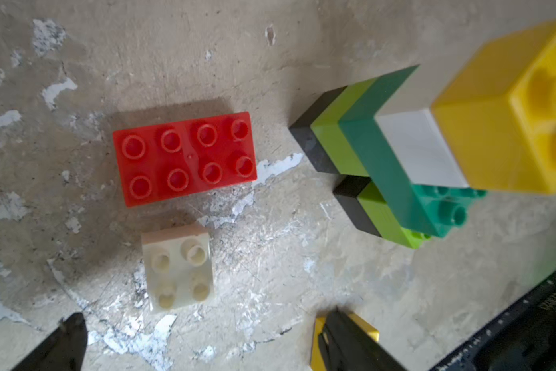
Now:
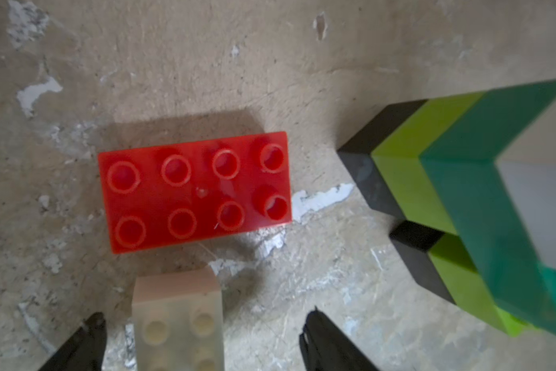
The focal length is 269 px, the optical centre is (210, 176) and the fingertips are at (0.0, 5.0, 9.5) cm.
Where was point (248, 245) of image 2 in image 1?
[226, 204]
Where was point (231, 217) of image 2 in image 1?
[212, 174]
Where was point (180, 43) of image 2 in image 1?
[167, 50]
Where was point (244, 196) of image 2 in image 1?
[221, 159]
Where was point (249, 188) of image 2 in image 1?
[225, 153]
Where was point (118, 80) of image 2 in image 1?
[120, 79]
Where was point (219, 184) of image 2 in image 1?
[203, 151]
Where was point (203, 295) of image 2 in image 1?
[195, 236]
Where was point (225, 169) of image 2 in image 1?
[206, 139]
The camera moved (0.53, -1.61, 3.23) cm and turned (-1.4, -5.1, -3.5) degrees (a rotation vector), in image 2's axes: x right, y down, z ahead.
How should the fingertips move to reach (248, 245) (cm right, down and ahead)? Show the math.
Same point in image 1: (226, 204)
Lens distortion: small
With the camera's turn undone = (226, 204) rotated by (1.4, 5.1, 3.5) degrees = (249, 199)
Parallax in y = 199 − 245 = -46 px
Pixels from centre = 199 − 176 = 23 px
Depth = (focal length × move down − pixels from centre × move ahead) ÷ parallax = (269 × (-1.61) − 23 × 3.23) ÷ (-46) = (-433.09 − 74.29) ÷ (-46) = -507.38 ÷ (-46) = 11.0 cm
Right of the camera ≈ 1.6 cm
Down from the camera ≈ 2.6 cm
Offset = (right, down, depth) − fingertips = (1.6, 2.6, 11.0) − (0.0, 5.0, 9.5) = (1.6, -2.4, 1.5) cm
Between the fingers? no
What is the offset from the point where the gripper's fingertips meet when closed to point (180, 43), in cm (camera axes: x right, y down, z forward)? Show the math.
Same point in image 1: (167, 50)
Lens distortion: small, but non-square pixels can throw off triangulation
Depth ≈ 10.3 cm
Right of the camera ≈ -1.1 cm
Down from the camera ≈ -4.8 cm
Offset = (right, down, depth) − fingertips = (-1.1, -4.8, 10.3) − (0.0, 5.0, 9.5) = (-1.1, -9.8, 0.8) cm
Between the fingers? no
